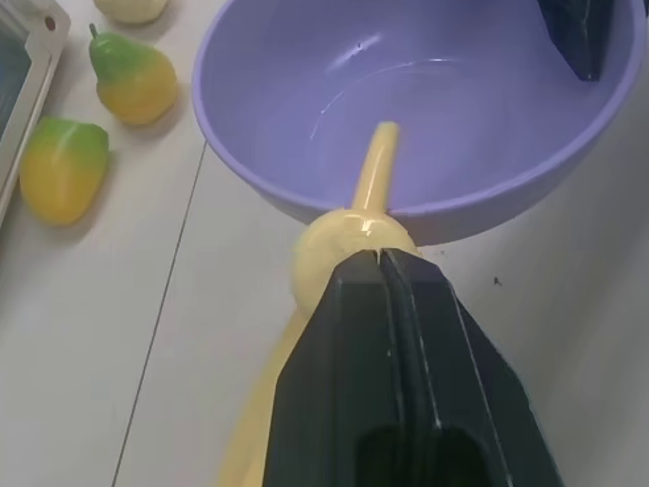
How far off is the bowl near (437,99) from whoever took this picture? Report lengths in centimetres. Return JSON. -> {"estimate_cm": 20.4}
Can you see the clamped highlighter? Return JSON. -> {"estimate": false}
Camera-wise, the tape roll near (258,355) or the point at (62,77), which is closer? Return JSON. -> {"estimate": null}
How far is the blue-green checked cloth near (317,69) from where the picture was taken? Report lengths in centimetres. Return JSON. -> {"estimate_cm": null}
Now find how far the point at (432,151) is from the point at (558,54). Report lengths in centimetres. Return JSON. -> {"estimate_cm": 5.4}
